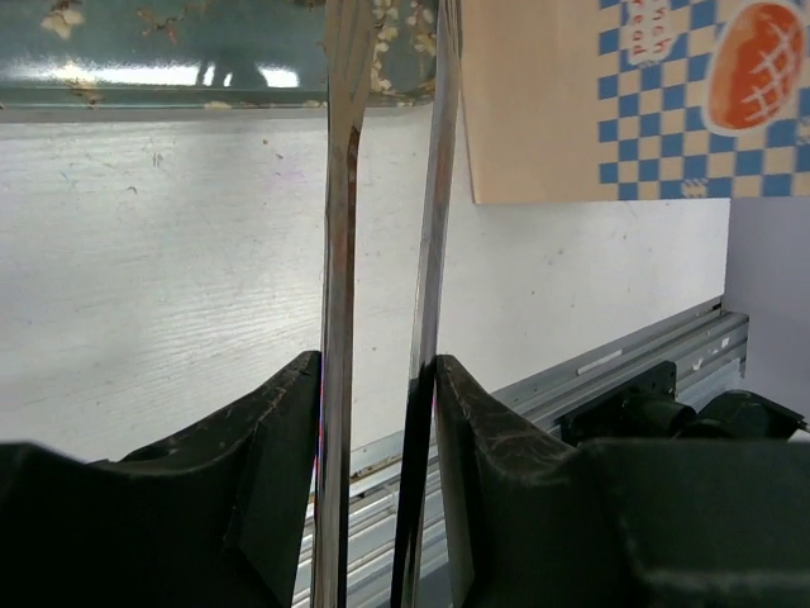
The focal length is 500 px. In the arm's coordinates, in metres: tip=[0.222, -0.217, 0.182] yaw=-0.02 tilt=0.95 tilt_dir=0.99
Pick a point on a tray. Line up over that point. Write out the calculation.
Tray: pixel (71, 53)
Where the gripper would land: (215, 308)
Gap right in the picture ≈ -0.062 m
Gap up in the picture ≈ 0.121 m
Picture right, in the arm's axes = (cos(yaw), sin(yaw)) = (cos(-0.02), sin(-0.02)) = (1.000, -0.020)
Picture up, in the arm's axes = (-sin(yaw), cos(yaw)) = (0.020, 1.000)
Move = gap right × picture right + gap up × picture up = -0.062 × (1.000, -0.020) + 0.121 × (0.020, 1.000) = (-0.060, 0.122) m
Target = tip + move = (0.222, -0.217) + (-0.060, 0.122) = (0.162, -0.095) m
Length of the move = √((-0.060)² + 0.122²) = 0.136 m
Lined up already (within 0.02 m)? 0.136 ≥ 0.02, so no
